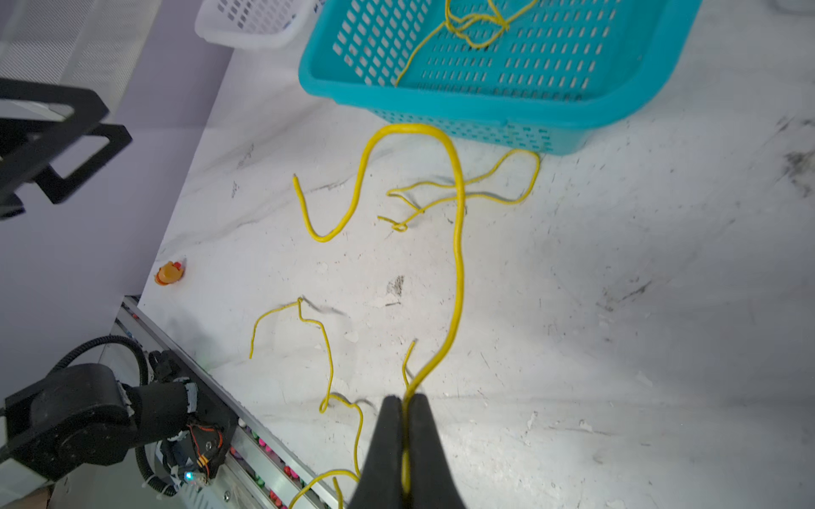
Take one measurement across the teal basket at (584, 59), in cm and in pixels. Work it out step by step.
True size ≈ 24.8 cm
Edge pixels: (299, 77), (668, 77)
Size in pixels = 668 - 299 = 369 px
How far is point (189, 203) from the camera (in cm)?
51.2
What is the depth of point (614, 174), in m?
0.22
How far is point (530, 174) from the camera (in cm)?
24.5
